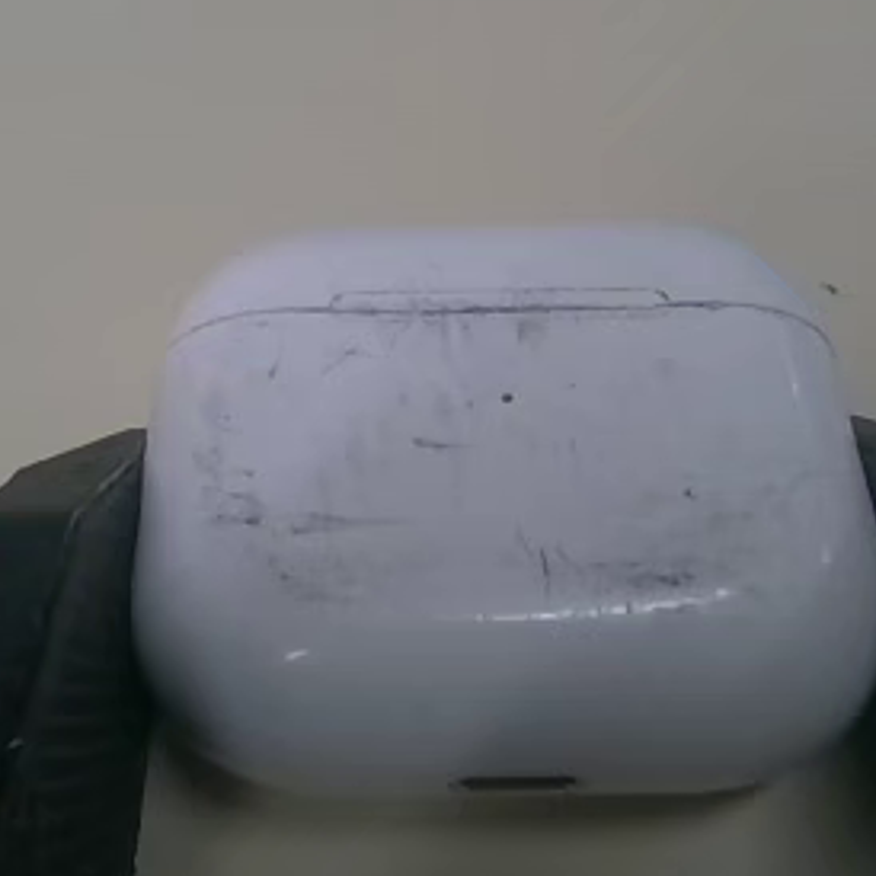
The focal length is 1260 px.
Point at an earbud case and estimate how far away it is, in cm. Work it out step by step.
Location: (509, 519)
Edges: (143, 521), (871, 506)
Apparent size = √((871 - 143)² + (521 - 506)²) = 728 px
True size ≈ 4.8 cm
Distance = focal length · true size / apparent size = 1260 · 4.8 / 728 = 8.3 cm
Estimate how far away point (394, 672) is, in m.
0.08
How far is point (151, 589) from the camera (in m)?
0.08
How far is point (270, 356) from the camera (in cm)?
8.6
